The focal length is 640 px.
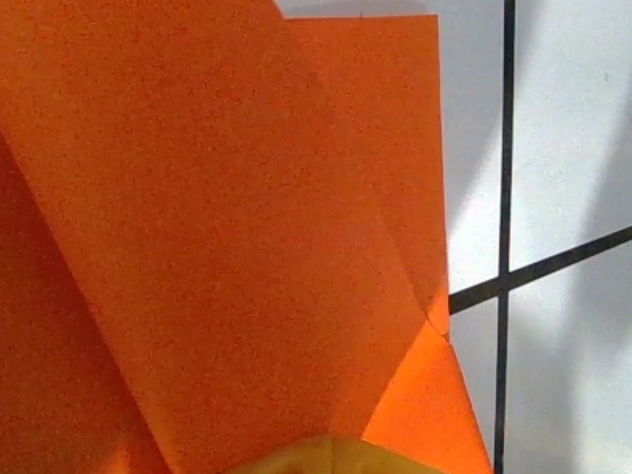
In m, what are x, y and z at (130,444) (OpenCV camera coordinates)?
(-0.022, 0.024, 0.073)

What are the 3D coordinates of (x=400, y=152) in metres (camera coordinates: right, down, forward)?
(0.013, -0.013, 0.098)

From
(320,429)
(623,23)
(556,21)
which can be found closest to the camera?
(320,429)

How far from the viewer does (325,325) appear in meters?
0.087

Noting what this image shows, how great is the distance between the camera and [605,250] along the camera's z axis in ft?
0.527

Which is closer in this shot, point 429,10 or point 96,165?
point 96,165

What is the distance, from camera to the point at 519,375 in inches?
5.40

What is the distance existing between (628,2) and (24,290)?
151mm

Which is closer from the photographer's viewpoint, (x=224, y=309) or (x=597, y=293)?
(x=224, y=309)

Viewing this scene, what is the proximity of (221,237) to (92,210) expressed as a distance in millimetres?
16

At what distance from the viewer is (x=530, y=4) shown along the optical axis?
122 mm

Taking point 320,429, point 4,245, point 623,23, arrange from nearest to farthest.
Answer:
point 4,245, point 320,429, point 623,23

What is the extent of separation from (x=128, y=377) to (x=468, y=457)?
0.242ft

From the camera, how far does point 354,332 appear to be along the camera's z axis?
0.301 feet

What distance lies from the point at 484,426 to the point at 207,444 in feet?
0.239

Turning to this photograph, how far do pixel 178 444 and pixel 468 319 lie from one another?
2.57 inches

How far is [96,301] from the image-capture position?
0.065m

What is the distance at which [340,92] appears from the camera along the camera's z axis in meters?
0.088

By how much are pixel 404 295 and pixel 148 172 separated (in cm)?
4.9

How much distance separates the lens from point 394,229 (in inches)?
3.90

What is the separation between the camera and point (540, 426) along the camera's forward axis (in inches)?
5.79

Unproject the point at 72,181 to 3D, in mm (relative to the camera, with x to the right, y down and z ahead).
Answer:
(-24, -5, 61)

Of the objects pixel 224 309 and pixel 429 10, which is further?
pixel 429 10
